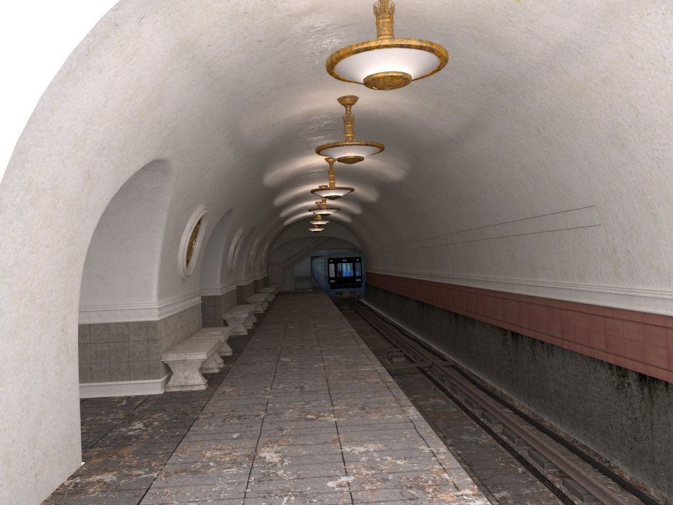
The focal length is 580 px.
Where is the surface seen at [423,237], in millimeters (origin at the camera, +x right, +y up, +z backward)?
(2449, 416, -16391)

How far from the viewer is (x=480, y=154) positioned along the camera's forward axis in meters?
8.96

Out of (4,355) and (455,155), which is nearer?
(4,355)

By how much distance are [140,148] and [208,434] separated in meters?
2.85

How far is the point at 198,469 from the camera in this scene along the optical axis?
189 inches

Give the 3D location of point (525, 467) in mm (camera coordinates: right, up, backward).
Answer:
(2482, -2828, -7656)

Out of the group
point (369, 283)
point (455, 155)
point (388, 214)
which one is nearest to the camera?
point (455, 155)

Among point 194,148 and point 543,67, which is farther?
point 194,148

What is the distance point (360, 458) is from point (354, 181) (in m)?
12.3

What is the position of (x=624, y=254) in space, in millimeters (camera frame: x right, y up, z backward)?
(3215, -26, -6502)

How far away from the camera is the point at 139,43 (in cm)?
410

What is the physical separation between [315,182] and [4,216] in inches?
540

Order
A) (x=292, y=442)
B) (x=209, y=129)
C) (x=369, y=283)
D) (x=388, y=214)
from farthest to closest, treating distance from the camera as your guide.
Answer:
(x=369, y=283)
(x=388, y=214)
(x=209, y=129)
(x=292, y=442)

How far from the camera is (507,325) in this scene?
34.5 feet

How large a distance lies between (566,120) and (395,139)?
4.66 m

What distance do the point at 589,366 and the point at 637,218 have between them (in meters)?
2.48

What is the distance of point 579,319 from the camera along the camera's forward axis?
25.4 ft

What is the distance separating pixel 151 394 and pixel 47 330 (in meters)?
3.51

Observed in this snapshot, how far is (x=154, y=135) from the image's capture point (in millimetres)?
5597

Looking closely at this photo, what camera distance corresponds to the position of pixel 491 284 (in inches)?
441

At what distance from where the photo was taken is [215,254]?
1370 cm

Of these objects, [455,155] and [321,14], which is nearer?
[321,14]

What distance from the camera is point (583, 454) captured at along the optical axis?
24.5 ft
